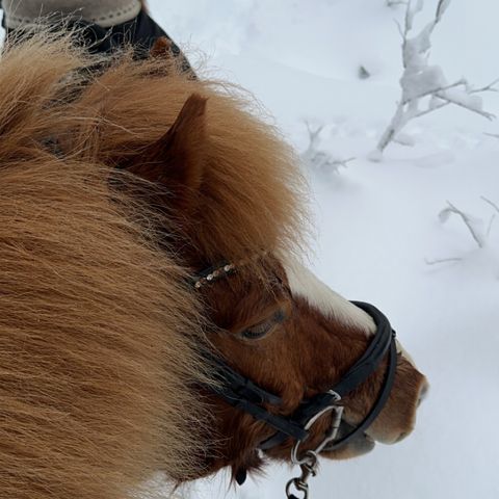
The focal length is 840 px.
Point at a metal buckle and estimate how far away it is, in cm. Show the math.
Location: (327, 435)
Endpoints: (296, 464), (340, 396)
Span in pixels = √((340 − 296)² + (464 − 396)²) = 81 px
Real span ≈ 8.5 cm
Distance from the camera = focal length × real span / span in pixels = 840 × 8.5 / 81 = 88.1 cm
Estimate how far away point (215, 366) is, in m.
0.760
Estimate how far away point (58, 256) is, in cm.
63.8
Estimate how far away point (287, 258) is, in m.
0.781
